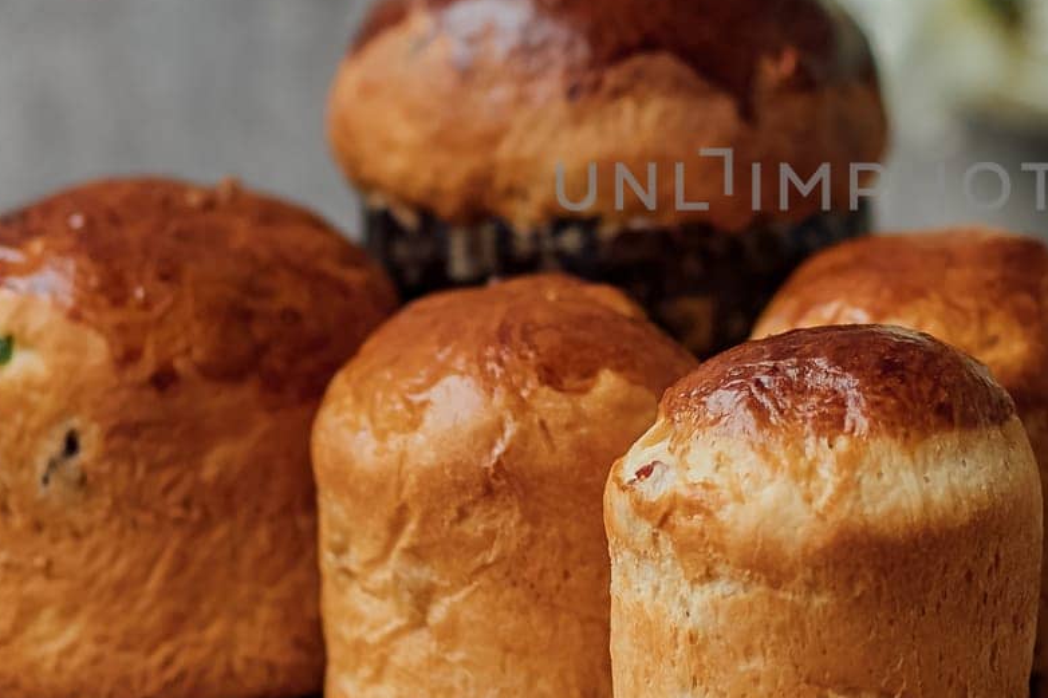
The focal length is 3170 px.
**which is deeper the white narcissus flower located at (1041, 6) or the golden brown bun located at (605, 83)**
the white narcissus flower

